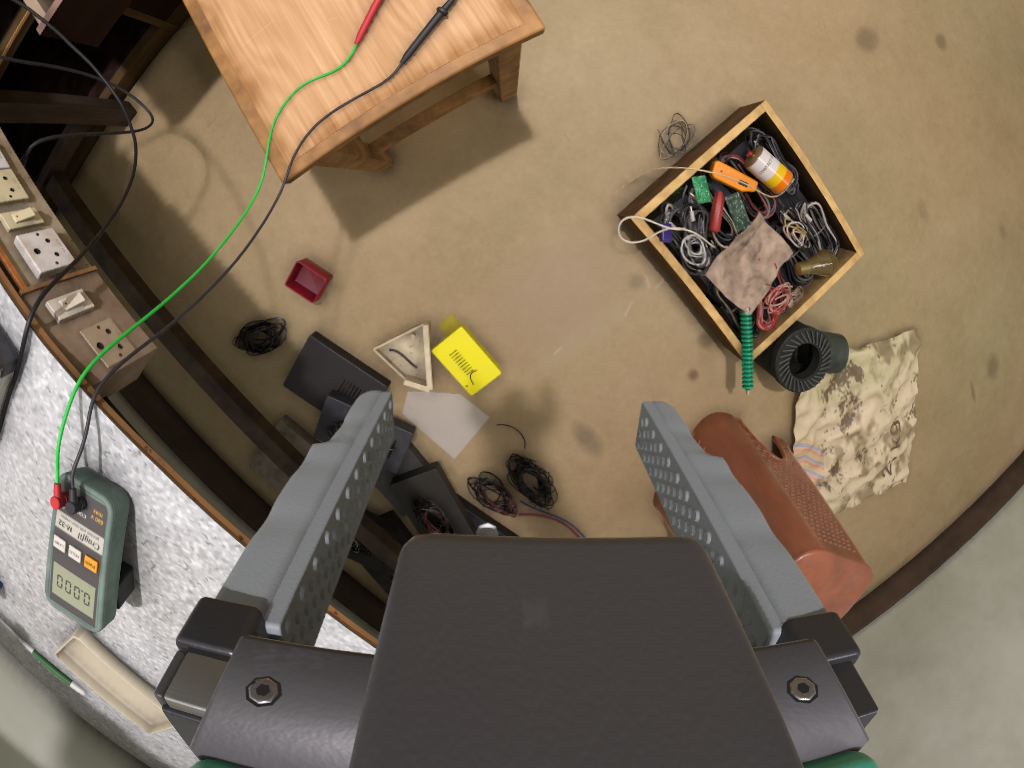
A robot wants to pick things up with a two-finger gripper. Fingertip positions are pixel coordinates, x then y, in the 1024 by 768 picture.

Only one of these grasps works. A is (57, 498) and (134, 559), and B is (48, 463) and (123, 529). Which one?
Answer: A

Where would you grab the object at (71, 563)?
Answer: [[58, 488], [133, 535]]

